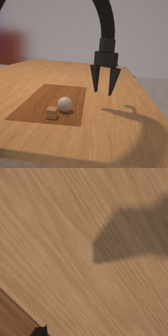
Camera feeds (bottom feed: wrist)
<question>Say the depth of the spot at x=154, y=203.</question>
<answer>163 mm</answer>
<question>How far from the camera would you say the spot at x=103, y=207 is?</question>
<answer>164 mm</answer>
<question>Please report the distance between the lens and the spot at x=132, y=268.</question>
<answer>183 mm</answer>
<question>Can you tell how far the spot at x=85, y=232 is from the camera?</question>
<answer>171 mm</answer>
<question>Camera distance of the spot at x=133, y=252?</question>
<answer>178 mm</answer>
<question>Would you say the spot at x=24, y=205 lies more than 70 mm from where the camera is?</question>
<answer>yes</answer>
